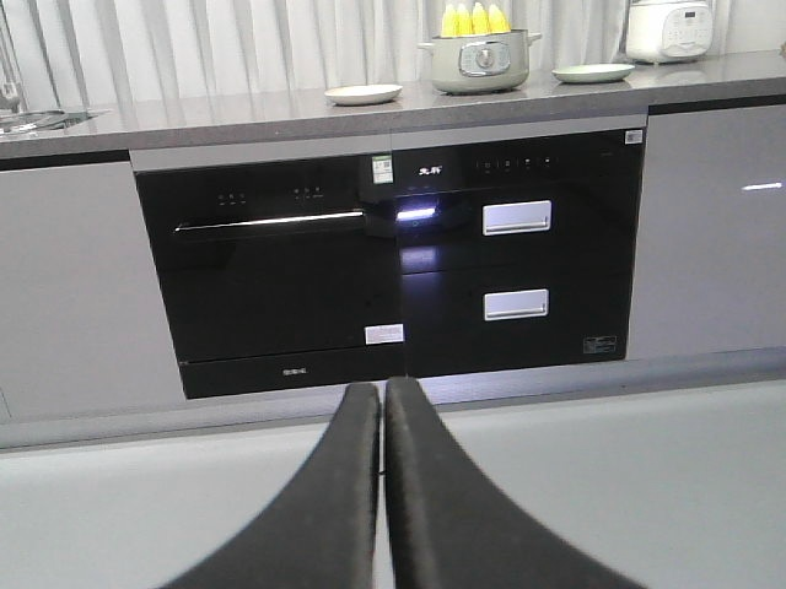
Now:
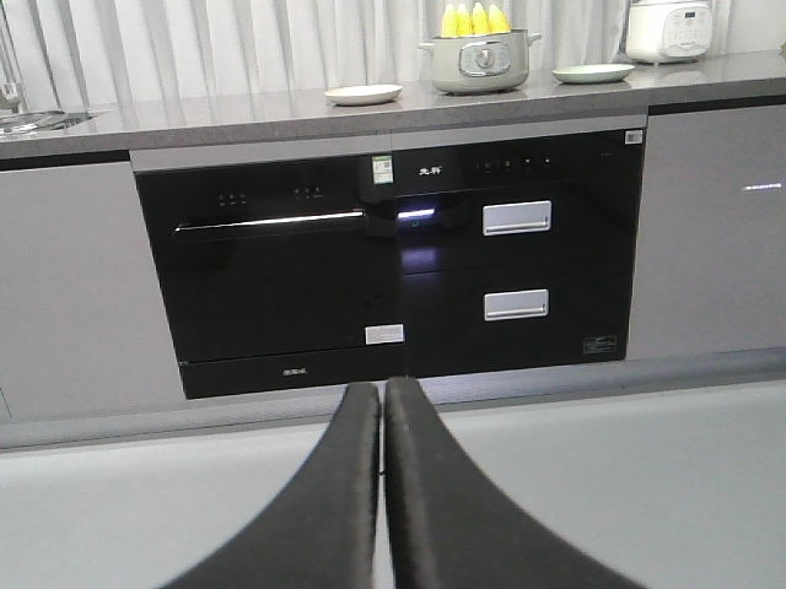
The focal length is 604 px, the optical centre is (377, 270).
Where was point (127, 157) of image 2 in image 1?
[127, 157]
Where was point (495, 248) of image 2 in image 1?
[495, 248]
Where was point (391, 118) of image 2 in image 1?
[390, 118]
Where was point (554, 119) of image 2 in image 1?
[554, 119]
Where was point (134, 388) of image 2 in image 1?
[134, 388]
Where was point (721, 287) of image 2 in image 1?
[721, 287]
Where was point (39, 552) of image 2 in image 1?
[39, 552]
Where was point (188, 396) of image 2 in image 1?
[188, 396]
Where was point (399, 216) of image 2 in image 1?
[399, 216]
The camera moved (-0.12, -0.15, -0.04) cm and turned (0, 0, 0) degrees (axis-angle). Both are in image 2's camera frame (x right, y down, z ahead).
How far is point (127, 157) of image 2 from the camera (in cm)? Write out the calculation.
Same point in image 1: (127, 157)
Lens distortion: small
Corrected for the turn = (127, 157) rotated by (0, 0, 0) degrees = (127, 157)
Shift in x = 127 - 127 = 0 px, too small to triangulate
Depth ~ 134.9 cm
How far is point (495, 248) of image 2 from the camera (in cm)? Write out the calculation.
Same point in image 1: (495, 248)
Lens distortion: small
Corrected for the turn = (495, 248) rotated by (0, 0, 0) degrees = (495, 248)
Shift in x = 495 - 495 = 0 px, too small to triangulate
Depth ~ 148.7 cm
